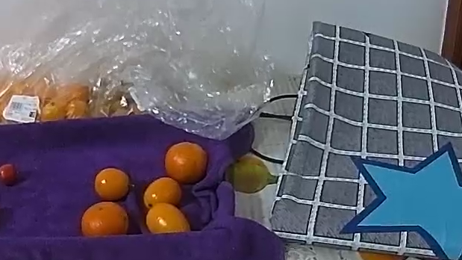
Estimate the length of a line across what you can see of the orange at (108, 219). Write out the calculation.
Real size ≈ 4.0 cm
Edge pixels: (82, 219), (128, 219)
Size in pixels = 128 - 82 = 46 px
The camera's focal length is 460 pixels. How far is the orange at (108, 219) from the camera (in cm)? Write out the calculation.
Distance from the camera = focal length · real size / size in pixels = 460 · 4.0 / 46 = 40.0 cm
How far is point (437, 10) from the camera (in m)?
0.637
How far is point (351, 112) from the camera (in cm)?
49.2
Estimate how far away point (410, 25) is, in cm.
65.3
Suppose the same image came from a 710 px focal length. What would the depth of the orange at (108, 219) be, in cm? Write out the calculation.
Distance from the camera = focal length · real size / size in pixels = 710 · 4.0 / 46 = 61.7 cm
